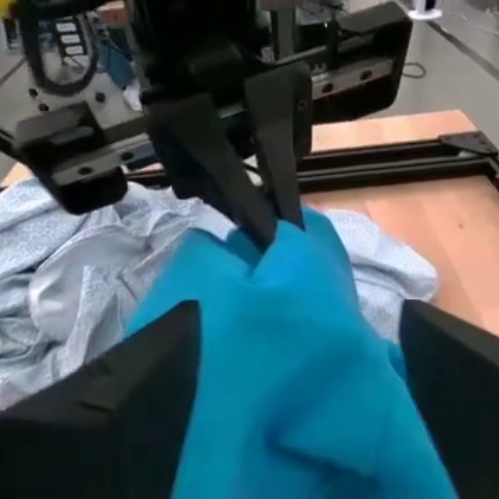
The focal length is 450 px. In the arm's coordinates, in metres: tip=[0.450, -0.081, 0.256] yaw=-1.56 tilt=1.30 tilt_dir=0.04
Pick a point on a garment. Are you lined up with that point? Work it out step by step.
Garment: at (289, 361)
Spot straight below the gripper: (310, 446)
Error right in the picture ≈ -0.005 m
Error up in the picture ≈ 0.016 m
Picture right, in the arm's axes = (cos(yaw), sin(yaw)) = (cos(-1.56), sin(-1.56)) = (0.011, -1.000)
Picture up, in the arm's axes = (-sin(yaw), cos(yaw)) = (1.000, 0.011)
Move = error right * picture right + error up * picture up = -0.005 * (0.011, -1.000) + 0.016 * (1.000, 0.011) = (0.016, 0.005) m
Goal = tip + move = (0.450, -0.081) + (0.016, 0.005) = (0.466, -0.076) m
Distance to move = sqrt(0.016^2 + 0.005^2) = 0.017 m
Lined up (within 0.02 m)? 0.017 < 0.02, so yes
